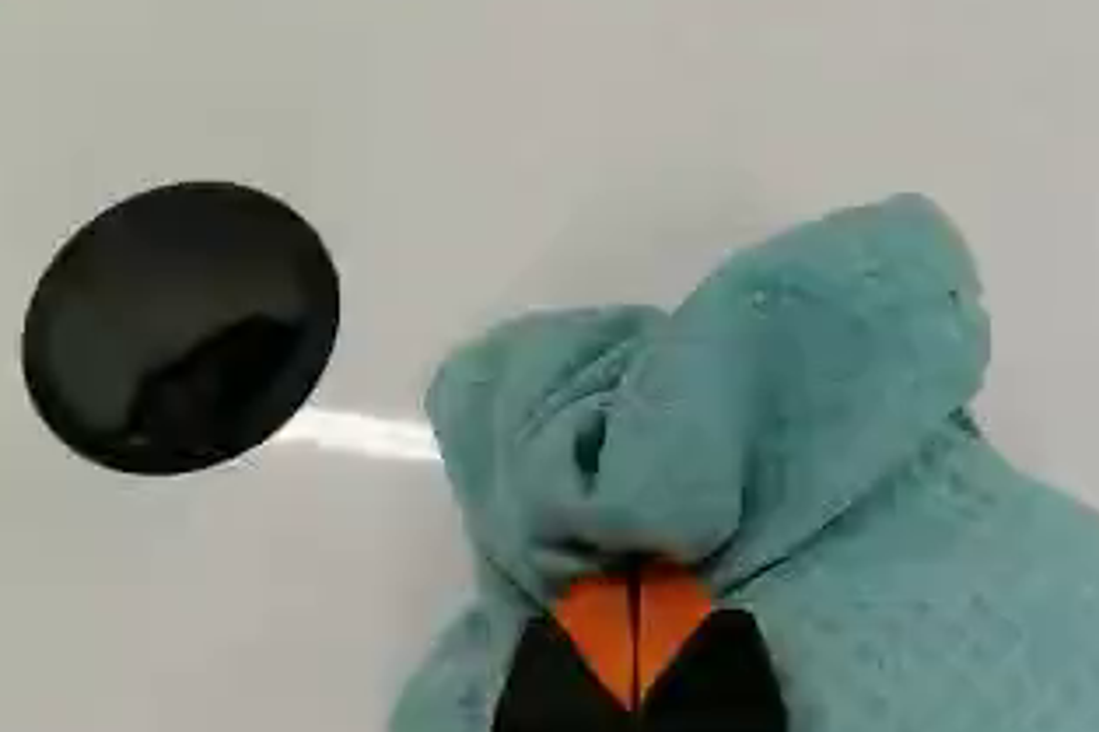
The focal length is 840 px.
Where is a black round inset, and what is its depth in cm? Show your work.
Pixel: (183, 320)
Edges: (33, 401), (327, 254)
Apparent size = sqrt((327 - 33)**2 + (401 - 254)**2) = 329 px
Real size ~ 9.0 cm
Depth = focal length * real size / apparent size = 840 * 9.0 / 329 = 23.0 cm
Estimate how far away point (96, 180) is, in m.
0.249
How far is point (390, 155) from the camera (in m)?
0.249
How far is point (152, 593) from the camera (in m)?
0.216
